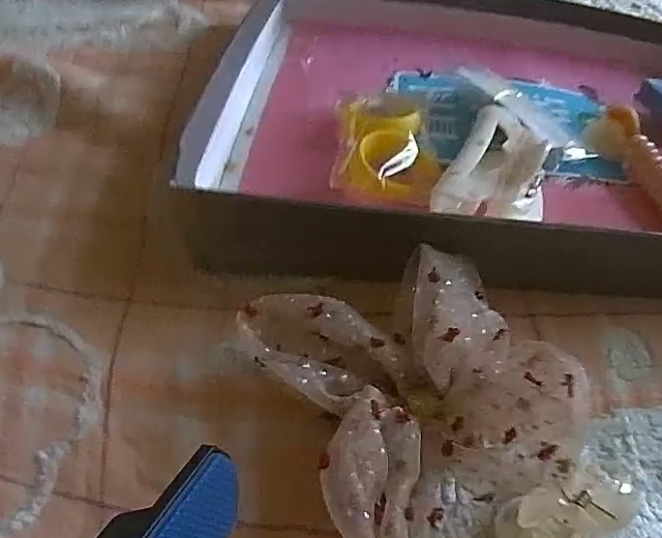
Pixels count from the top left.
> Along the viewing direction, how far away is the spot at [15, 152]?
Somewhere near 27.2 centimetres.
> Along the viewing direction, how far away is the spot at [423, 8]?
Somewhere near 35.9 centimetres.
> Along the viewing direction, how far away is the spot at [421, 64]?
Somewhere near 33.7 centimetres.
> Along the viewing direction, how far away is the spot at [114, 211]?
Somewhere near 24.7 centimetres.
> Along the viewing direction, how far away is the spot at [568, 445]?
Somewhere near 13.9 centimetres.
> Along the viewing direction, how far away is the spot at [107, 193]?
Somewhere near 25.3 centimetres.
